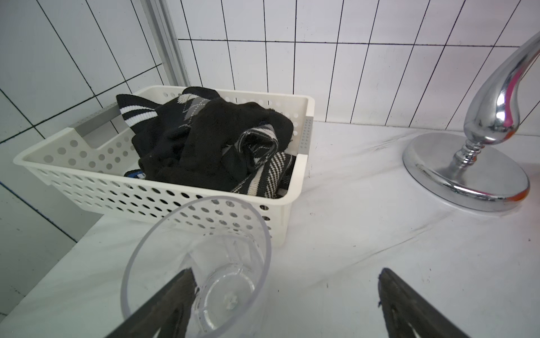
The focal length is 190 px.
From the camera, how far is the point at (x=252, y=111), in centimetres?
The point at (x=252, y=111) sits about 26.6 centimetres away.
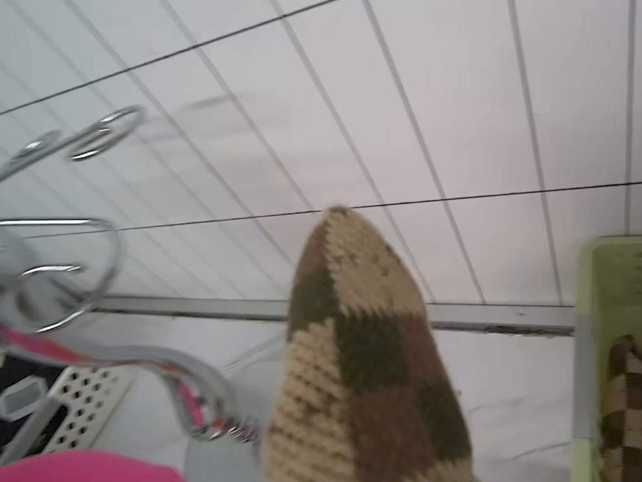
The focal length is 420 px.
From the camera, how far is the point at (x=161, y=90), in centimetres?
The point at (x=161, y=90) sits about 37.5 centimetres away.
